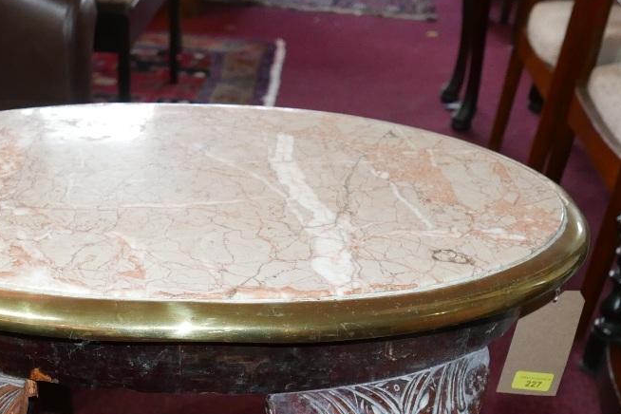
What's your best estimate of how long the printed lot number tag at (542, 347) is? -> 0.101 m
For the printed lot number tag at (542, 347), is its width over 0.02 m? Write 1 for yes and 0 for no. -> 1
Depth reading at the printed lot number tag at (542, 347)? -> 1.107 m
